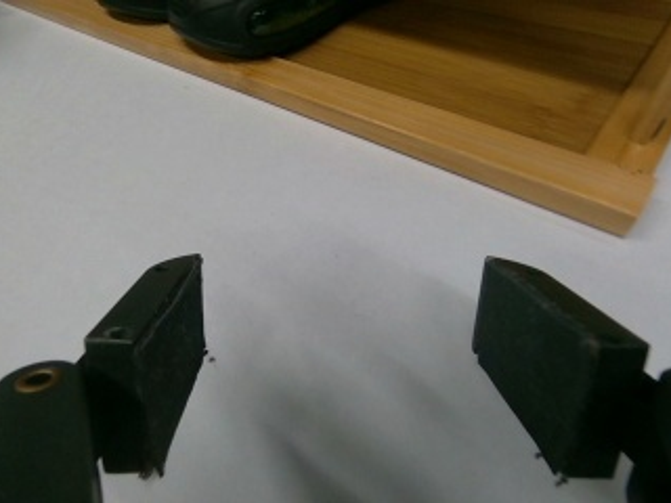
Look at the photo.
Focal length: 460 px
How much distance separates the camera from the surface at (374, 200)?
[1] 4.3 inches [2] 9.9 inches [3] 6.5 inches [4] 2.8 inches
[3] 6.5 inches
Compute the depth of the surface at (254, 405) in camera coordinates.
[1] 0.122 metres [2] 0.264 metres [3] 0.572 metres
[1] 0.122 metres
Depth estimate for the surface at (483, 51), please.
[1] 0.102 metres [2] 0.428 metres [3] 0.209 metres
[3] 0.209 metres
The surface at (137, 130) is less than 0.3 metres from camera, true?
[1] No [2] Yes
[2] Yes
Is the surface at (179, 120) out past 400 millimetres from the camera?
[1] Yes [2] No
[2] No
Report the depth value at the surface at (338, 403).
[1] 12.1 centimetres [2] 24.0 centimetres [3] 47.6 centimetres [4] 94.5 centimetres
[1] 12.1 centimetres
